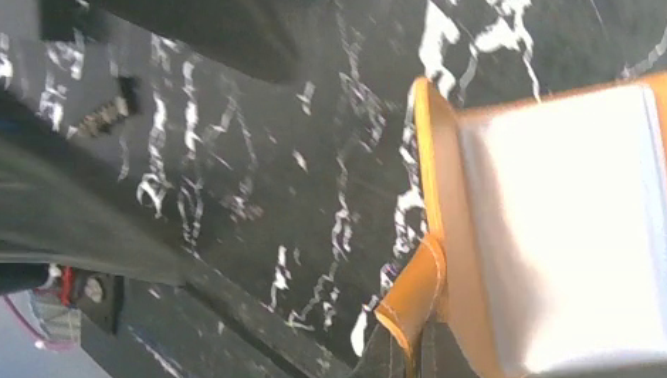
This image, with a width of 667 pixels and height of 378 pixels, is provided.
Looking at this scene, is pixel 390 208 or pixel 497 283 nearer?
pixel 497 283

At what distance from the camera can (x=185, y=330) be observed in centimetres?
45.1

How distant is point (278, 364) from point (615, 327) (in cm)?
23.8

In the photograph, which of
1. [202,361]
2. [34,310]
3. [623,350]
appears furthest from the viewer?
[34,310]

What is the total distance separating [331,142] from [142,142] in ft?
0.574

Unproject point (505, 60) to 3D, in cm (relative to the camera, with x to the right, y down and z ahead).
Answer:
(7.1, -5.2, 25.1)

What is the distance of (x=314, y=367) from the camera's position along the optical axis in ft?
1.194

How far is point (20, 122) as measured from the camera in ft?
0.401

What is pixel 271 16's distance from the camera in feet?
0.632

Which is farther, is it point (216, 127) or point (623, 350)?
point (216, 127)

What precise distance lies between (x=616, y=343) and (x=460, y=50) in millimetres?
137

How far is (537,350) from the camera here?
0.673 feet

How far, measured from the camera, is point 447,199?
187mm

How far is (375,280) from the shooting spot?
1.036ft

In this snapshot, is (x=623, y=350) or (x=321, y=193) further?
(x=321, y=193)

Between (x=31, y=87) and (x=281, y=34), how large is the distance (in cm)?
41.4

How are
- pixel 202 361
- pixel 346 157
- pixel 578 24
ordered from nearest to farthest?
pixel 578 24, pixel 346 157, pixel 202 361

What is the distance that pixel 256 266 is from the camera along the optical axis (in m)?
0.381

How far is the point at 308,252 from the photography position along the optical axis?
0.347m

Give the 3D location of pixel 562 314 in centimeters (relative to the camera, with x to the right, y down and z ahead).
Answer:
(8.0, 4.4, 20.4)

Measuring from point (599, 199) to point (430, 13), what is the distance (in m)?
0.117

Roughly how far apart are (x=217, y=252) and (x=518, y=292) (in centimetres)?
24.1

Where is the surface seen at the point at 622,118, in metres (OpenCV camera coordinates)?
(0.099, -0.025, 0.202)
